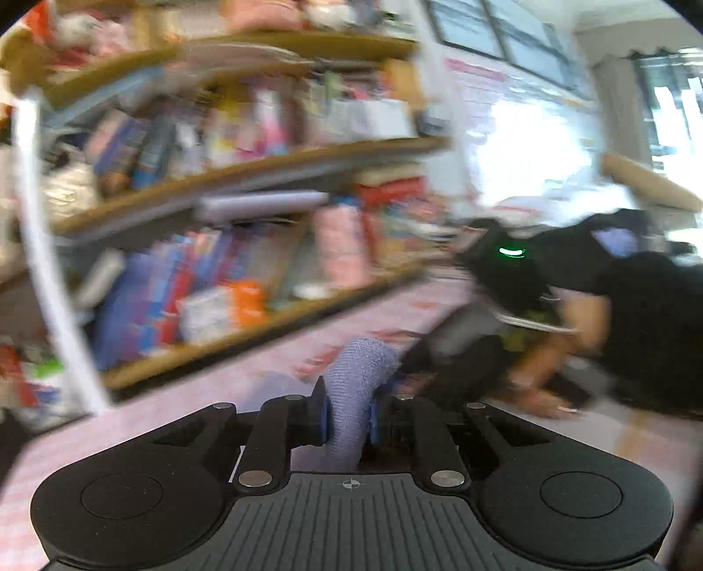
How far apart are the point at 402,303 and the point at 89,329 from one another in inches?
23.38

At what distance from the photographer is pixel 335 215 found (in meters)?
0.613

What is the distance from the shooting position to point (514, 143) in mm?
1340

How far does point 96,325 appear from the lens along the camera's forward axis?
0.475 m

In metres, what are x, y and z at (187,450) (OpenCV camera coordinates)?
(-0.040, 0.036, 0.067)

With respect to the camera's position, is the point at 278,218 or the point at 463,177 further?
the point at 463,177

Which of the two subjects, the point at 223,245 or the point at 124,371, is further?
the point at 223,245

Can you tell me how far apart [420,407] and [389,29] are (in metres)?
0.887

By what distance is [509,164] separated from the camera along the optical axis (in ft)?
4.349

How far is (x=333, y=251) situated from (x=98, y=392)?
511 millimetres

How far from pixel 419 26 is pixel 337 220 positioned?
0.635 m

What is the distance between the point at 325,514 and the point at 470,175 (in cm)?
85.8

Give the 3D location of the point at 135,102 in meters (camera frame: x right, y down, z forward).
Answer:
(-0.411, -0.380, 0.431)

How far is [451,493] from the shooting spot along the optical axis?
0.182ft

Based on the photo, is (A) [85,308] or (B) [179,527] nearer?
(B) [179,527]

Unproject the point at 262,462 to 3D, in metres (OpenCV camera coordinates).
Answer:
(-0.020, 0.035, 0.065)

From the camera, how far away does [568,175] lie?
1.648 metres

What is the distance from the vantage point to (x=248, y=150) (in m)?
0.579

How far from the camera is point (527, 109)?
1398 millimetres

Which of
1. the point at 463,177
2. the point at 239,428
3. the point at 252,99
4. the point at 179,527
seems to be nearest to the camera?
the point at 179,527

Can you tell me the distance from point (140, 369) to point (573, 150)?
252.7cm

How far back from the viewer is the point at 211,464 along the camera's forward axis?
0.219 feet

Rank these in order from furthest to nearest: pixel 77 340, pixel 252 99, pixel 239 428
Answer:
pixel 252 99 > pixel 77 340 > pixel 239 428
